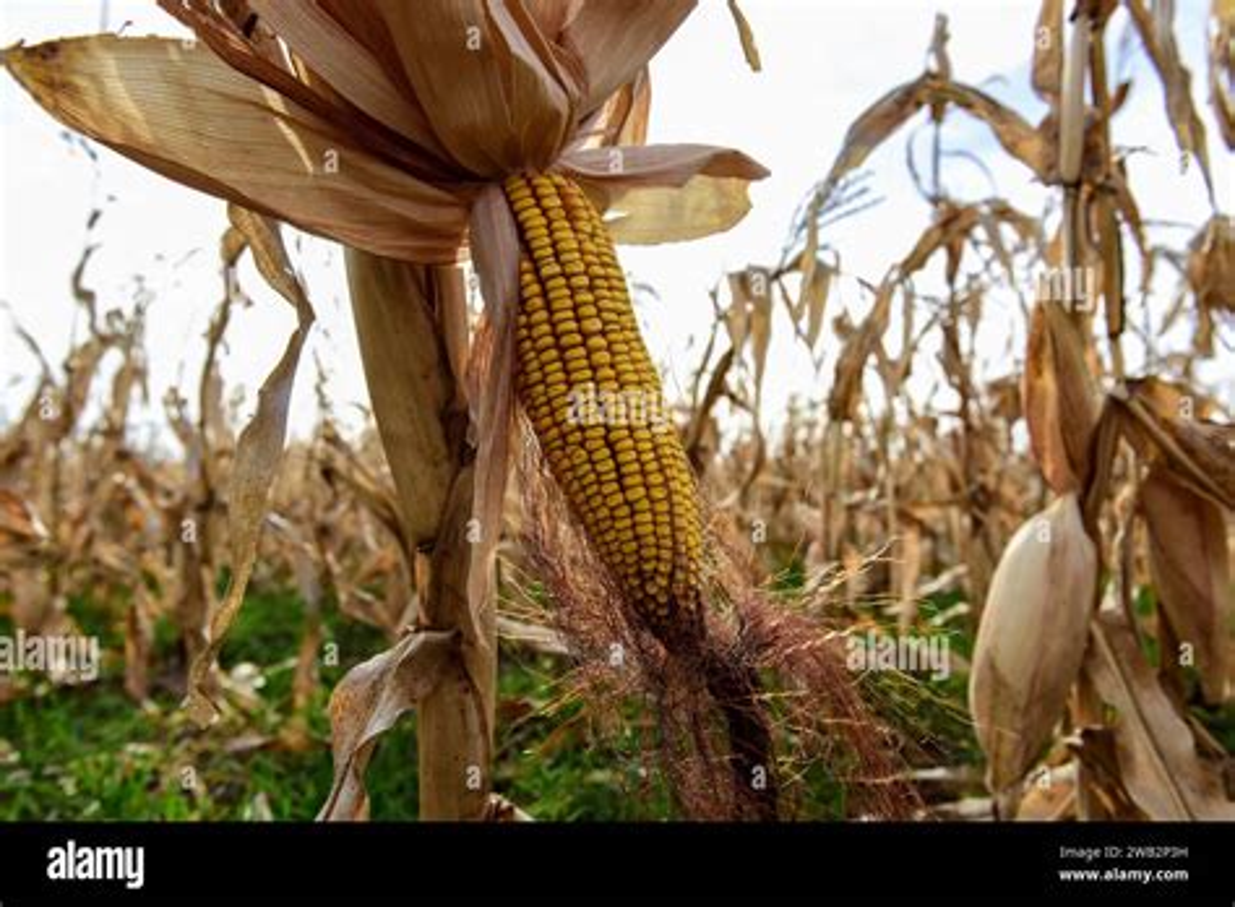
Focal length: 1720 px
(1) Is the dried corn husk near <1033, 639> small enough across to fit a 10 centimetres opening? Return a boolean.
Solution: True
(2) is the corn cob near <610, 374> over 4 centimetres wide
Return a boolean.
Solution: True
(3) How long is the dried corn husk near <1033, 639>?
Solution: 19.2 centimetres.
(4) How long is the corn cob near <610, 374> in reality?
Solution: 19.1 centimetres.
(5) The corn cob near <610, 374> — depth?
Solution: 69.4 centimetres.
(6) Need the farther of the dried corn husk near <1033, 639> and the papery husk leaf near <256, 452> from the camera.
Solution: The dried corn husk.
